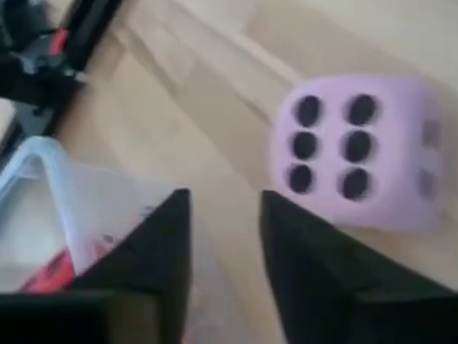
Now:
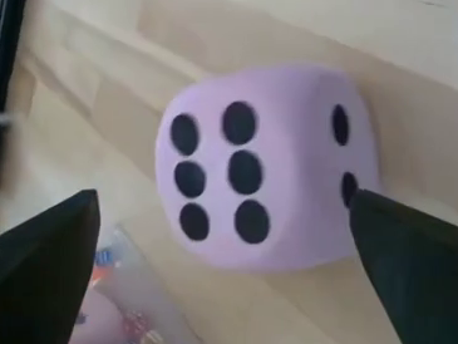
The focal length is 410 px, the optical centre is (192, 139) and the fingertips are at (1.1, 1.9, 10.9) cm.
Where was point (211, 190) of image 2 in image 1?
[323, 156]
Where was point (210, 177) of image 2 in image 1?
[324, 147]
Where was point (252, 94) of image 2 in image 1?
[380, 90]
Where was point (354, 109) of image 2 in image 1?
[443, 125]
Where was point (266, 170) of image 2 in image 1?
[381, 147]
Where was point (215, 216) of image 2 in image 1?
[322, 177]
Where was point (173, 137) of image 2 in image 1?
[296, 111]
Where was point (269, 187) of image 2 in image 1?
[380, 161]
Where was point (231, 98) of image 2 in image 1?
[359, 90]
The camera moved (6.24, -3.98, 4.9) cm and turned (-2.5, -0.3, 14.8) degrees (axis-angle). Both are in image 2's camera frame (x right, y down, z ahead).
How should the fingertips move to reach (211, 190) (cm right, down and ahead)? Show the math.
In image 1: (323, 156)
Lens distortion: small
Without the rotation = (323, 156) rotated by (2.5, 0.3, -14.8) degrees = (323, 104)
Parallax in x = 323 − 211 = 112 px
Pixels from centre = 323 − 192 = 131 px
Depth = (focal length × move right − pixels from centre × move ahead) / parallax = (410 × 6.24 − 131 × 4.9) / 112 = (2558.4 − 641.9) / 112 = 1916.5 / 112 = 17.1 cm
Right of the camera = (x − centre x) × depth / focal length = (211 − 192) × 17.1 / 410 = 0.8 cm
Down from the camera = (y − centre y) × depth / focal length = (190 − 139) × 17.1 / 410 = 2.1 cm
Offset = (right, down, depth) − fingertips = (0.8, 2.1, 17.1) − (1.1, 1.9, 10.9) = (-0.3, 0.2, 6.2) cm
Between the fingers? no
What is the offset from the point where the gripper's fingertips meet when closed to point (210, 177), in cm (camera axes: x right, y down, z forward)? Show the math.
In image 1: (324, 147)
Lens distortion: small
Without the rotation = (324, 147) rotated by (2.5, 0.3, -14.8) degrees = (322, 95)
Parallax in x = 322 − 210 = 112 px
Pixels from centre = 322 − 192 = 130 px
Depth = (focal length × move right − pixels from centre × move ahead) / parallax = (410 × 6.24 − 130 × 4.9) / 112 = (2558.4 − 637) / 112 = 1921.4 / 112 = 17.2 cm
Right of the camera = (x − centre x) × depth / focal length = (210 − 192) × 17.2 / 410 = 0.8 cm
Down from the camera = (y − centre y) × depth / focal length = (177 − 139) × 17.2 / 410 = 1.6 cm
Offset = (right, down, depth) − fingertips = (0.8, 1.6, 17.2) − (1.1, 1.9, 10.9) = (-0.3, -0.3, 6.3) cm
Between the fingers? no
